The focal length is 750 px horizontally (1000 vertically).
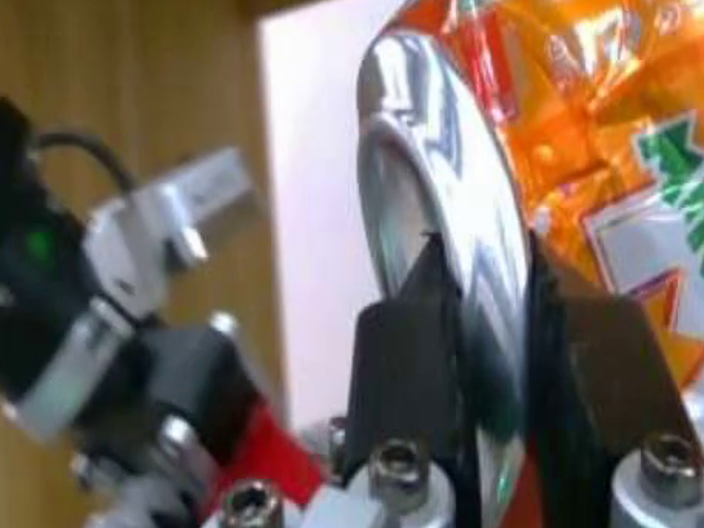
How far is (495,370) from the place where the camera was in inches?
4.79

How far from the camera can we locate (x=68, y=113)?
693mm

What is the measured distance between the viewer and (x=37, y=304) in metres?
0.233

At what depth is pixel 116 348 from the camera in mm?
242

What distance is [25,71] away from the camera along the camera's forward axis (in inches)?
26.30

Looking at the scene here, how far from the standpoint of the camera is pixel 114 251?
24.7 centimetres

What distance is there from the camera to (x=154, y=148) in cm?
76.0

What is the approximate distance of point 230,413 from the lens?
244 mm

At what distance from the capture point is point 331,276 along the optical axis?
1000 millimetres
